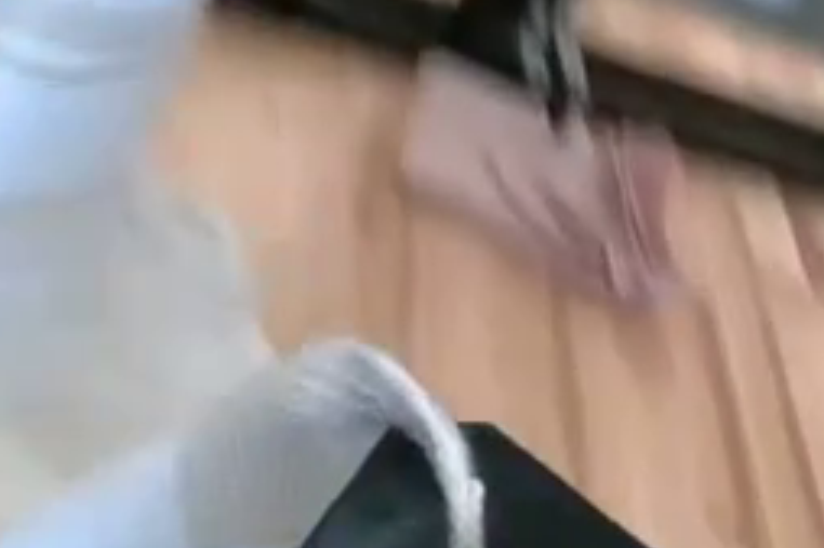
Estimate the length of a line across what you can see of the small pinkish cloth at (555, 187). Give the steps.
True span ≈ 19.6 cm
Edge pixels: (408, 135), (668, 227)
Span in pixels = √((668 - 408)² + (227 - 135)²) = 276 px
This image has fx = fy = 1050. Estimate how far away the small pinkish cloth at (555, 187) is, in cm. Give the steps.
Depth = focal length · true span / span in pixels = 1050 · 19.6 / 276 = 74.6 cm
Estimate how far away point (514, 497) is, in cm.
8.6
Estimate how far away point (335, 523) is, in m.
0.08
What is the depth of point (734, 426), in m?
0.64
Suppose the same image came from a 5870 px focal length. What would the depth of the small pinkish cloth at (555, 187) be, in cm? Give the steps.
Depth = focal length · true span / span in pixels = 5870 · 19.6 / 276 = 416.9 cm
